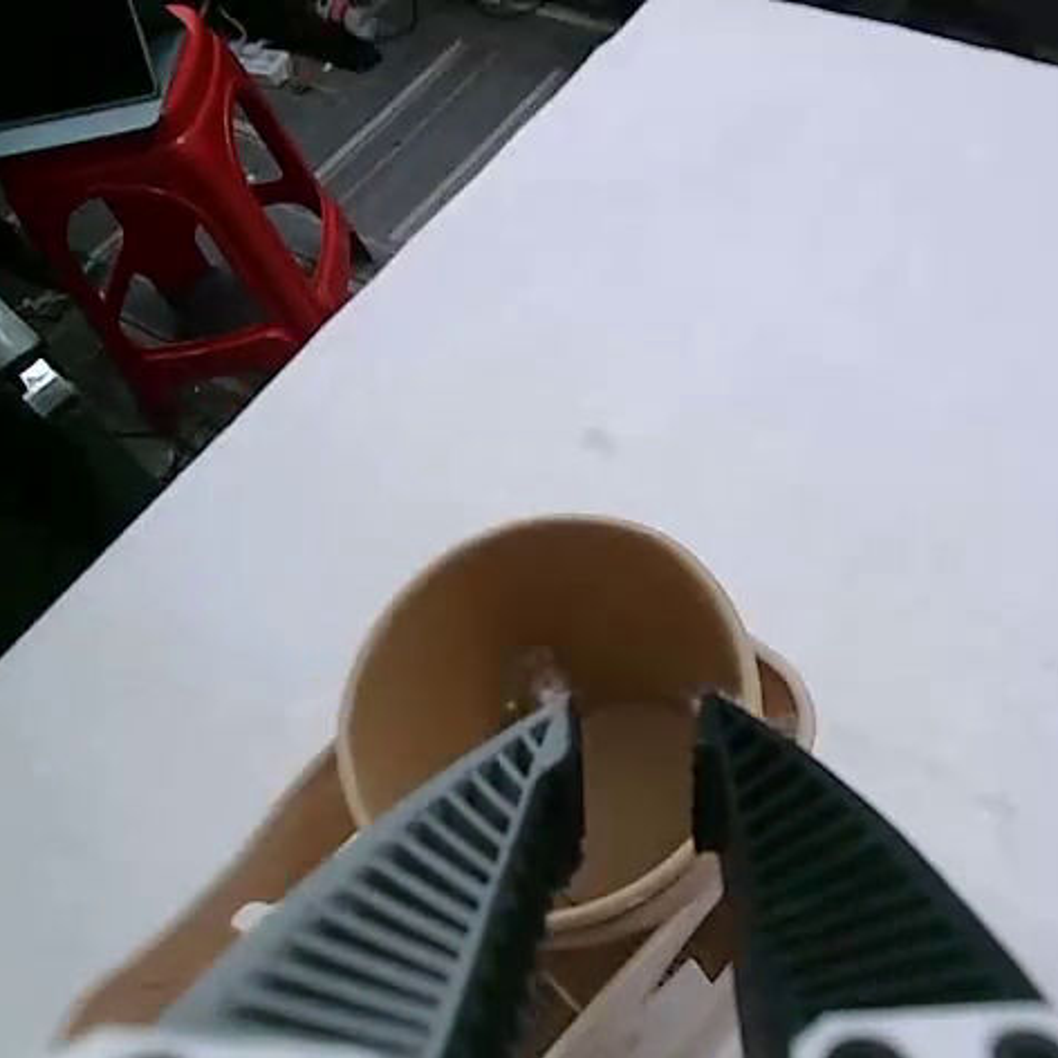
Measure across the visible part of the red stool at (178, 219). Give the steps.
True span ≈ 34.4 cm
Endpoints: (71, 293), (292, 141)
Span in pixels = √((292 - 71)² + (293 - 141)²) = 268 px
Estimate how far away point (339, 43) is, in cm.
173.8
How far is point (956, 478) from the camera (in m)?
0.391
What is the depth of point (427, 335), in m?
0.479
